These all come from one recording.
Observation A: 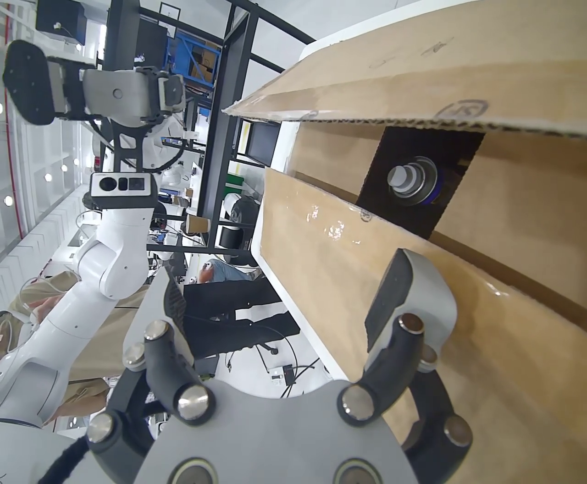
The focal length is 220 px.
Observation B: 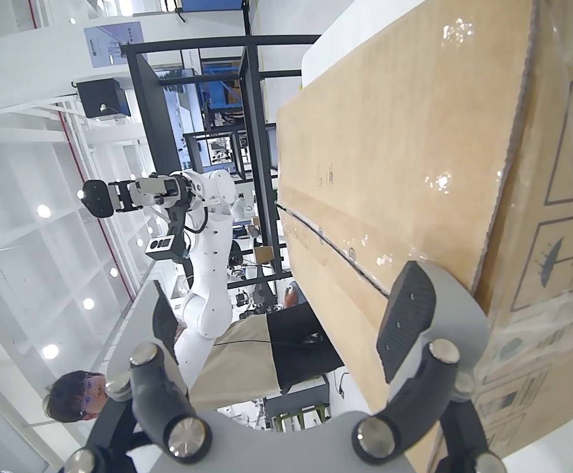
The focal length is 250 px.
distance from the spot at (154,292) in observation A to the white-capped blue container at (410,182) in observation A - 18.8cm
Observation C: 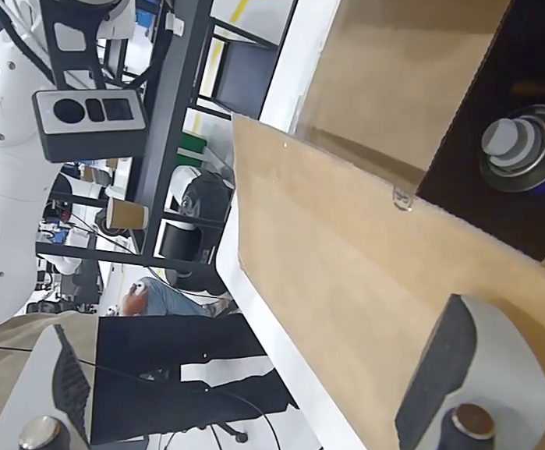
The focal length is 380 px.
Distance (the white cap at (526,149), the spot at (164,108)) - 79.2cm
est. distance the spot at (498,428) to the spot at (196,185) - 143.2cm
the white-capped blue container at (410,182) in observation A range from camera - 17.1cm
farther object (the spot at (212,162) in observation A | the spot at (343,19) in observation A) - the spot at (343,19) in observation A
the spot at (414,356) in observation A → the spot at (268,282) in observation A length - 109.1cm
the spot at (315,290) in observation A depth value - 20.3cm
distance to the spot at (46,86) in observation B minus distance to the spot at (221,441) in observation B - 288.0cm
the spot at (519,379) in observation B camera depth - 10.1cm
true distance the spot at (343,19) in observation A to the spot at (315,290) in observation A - 179.1cm
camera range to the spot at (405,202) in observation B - 10.9cm
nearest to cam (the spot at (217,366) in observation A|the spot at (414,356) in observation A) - the spot at (414,356) in observation A
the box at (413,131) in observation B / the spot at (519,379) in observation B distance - 11.8cm
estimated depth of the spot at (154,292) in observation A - 9.7cm
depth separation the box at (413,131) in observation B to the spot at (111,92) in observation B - 302.0cm
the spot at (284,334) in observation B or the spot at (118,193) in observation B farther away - the spot at (284,334) in observation B
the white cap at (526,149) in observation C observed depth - 17.8cm
